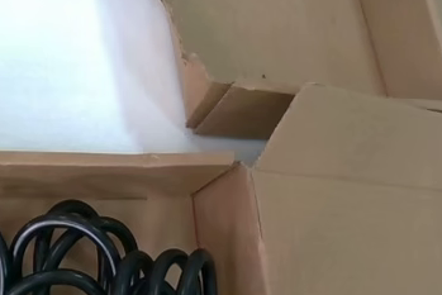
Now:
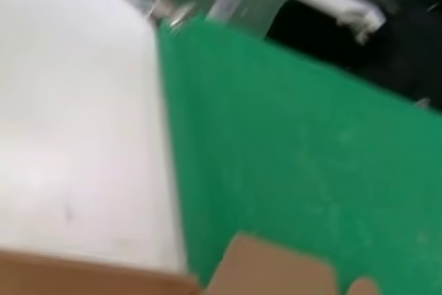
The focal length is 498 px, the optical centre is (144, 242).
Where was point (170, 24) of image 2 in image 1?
out of view
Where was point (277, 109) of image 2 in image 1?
out of view
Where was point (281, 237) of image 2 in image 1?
out of view
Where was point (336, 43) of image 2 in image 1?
out of view
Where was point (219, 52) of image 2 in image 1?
out of view
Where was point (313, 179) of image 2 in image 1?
out of view
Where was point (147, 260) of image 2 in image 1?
out of view
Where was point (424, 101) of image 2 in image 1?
out of view
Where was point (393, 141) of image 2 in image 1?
out of view
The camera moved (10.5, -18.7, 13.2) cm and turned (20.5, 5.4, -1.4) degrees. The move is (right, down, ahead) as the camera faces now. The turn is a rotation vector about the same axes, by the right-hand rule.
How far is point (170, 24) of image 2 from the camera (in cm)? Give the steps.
In image 1: out of view, so can't triangulate
Depth by eye ≈ 62.0 cm
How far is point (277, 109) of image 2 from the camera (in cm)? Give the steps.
In image 1: out of view, so can't triangulate
Depth by eye ≈ 60.5 cm
